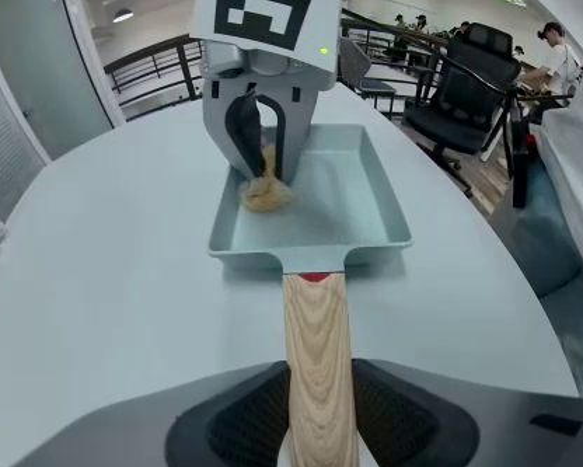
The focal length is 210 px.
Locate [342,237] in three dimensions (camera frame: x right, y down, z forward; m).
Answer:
(0.049, 0.004, 0.197)

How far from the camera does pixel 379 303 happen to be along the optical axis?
0.501 ft

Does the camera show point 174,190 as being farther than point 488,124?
No

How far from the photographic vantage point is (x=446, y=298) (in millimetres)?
147

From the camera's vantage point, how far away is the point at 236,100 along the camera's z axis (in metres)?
0.16

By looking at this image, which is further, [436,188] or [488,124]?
[488,124]

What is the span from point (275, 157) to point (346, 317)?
15.9 cm

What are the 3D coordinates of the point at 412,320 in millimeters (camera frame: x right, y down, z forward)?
(94, 68, 140)

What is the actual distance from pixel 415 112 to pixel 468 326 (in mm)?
1269

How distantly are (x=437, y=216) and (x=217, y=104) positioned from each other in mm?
246

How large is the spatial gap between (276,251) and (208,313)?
77 millimetres

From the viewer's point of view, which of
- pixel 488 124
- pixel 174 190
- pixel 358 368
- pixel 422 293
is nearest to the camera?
pixel 358 368

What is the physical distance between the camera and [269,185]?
0.686 feet

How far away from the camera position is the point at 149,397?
4.61 inches

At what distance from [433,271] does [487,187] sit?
5.782 feet

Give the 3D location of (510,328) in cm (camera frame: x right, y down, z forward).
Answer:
(19.2, 8.0, 11.6)

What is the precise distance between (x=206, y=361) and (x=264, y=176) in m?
0.17

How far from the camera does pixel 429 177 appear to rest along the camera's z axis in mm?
251

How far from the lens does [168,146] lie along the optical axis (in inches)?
13.25

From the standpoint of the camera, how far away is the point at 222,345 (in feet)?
0.47

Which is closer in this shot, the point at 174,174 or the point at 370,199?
the point at 370,199

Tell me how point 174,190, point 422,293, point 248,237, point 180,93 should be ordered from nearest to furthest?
point 422,293
point 248,237
point 174,190
point 180,93

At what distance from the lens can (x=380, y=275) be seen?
0.17 m
